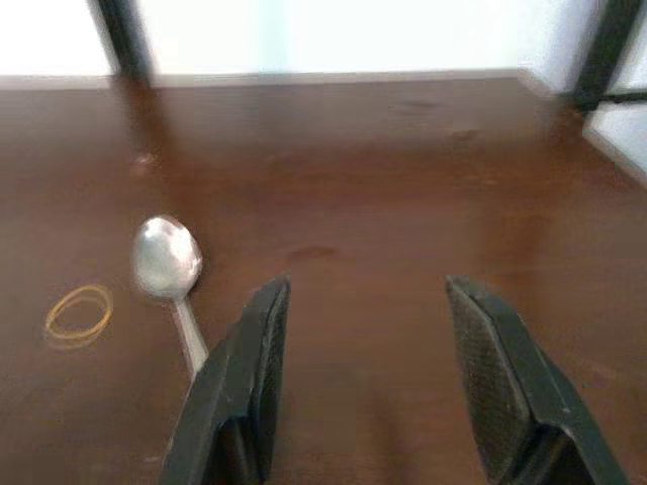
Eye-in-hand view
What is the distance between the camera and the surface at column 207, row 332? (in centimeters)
24.2 cm

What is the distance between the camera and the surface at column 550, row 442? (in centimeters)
6.6 cm

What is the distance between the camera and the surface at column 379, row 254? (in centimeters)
29.6 cm

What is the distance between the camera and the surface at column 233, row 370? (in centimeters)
7.3 cm

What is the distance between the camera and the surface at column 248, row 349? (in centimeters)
7.7 cm

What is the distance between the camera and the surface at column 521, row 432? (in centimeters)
6.8 cm

